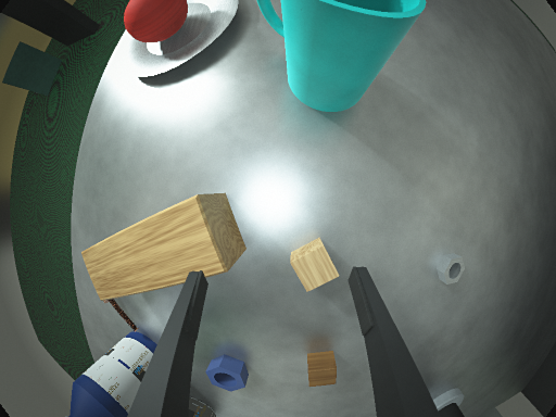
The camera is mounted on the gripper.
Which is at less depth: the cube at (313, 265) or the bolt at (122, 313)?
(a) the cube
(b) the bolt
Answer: (a)
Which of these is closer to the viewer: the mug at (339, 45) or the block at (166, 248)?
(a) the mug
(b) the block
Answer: (a)
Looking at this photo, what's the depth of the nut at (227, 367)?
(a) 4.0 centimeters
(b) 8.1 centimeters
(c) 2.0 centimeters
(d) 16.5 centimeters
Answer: (d)
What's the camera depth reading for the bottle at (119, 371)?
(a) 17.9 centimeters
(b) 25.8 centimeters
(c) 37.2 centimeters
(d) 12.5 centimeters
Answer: (d)
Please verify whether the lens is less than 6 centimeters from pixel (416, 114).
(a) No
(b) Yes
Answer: (a)
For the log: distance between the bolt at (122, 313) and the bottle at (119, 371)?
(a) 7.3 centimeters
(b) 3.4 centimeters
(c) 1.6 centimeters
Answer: (a)
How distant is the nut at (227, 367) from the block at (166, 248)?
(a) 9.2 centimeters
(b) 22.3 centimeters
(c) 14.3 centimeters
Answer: (c)
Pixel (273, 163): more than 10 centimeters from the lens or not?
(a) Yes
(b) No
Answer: (a)
